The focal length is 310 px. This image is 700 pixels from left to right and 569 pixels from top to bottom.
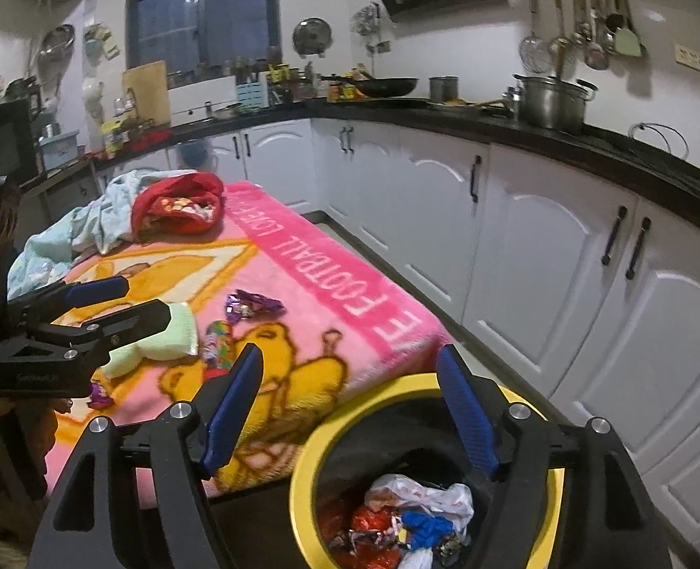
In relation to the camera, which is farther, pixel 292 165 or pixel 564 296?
pixel 292 165

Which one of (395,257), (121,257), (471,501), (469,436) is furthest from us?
(395,257)

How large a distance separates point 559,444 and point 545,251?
661mm

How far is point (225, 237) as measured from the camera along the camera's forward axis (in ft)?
1.782

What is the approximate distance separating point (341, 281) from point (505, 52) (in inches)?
49.39

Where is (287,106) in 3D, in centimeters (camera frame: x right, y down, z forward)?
(-41.5, -116.8, 173.7)

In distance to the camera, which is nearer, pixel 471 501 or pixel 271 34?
pixel 471 501

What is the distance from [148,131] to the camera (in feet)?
4.856

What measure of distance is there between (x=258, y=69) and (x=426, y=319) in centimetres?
216.8

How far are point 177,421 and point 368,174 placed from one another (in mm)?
1251

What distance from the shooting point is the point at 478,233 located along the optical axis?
2.545 feet

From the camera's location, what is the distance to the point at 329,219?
1897mm

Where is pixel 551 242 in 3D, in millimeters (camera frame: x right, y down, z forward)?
(449, -89, 566)

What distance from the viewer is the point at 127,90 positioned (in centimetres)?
112.8

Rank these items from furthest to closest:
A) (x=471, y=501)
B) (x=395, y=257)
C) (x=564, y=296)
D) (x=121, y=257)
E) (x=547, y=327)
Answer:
1. (x=395, y=257)
2. (x=547, y=327)
3. (x=564, y=296)
4. (x=121, y=257)
5. (x=471, y=501)

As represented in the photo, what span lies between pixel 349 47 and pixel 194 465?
8.248 ft

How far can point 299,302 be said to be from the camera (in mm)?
377

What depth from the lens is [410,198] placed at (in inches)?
39.87

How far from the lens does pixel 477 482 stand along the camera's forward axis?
1.161ft

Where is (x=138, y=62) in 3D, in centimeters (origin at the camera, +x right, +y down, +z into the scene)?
(-150.0, -153.6, 131.1)

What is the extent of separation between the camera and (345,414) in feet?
0.965

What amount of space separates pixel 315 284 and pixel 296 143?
1.422m

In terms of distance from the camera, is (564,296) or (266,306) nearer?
(266,306)
